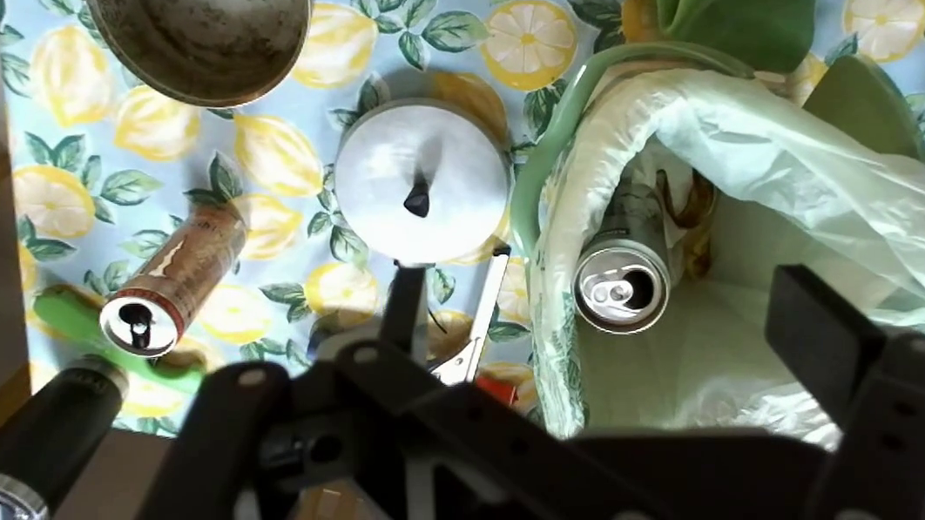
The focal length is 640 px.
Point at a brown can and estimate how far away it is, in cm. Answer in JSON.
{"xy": [181, 271], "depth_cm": 49.9}
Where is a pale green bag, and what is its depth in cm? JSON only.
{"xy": [800, 145], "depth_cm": 31.7}
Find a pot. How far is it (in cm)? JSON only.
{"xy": [200, 5], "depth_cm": 51.1}
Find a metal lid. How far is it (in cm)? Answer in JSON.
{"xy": [421, 188], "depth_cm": 53.3}
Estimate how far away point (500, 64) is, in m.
0.528
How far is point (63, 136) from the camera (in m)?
0.569
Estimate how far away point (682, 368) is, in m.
0.456
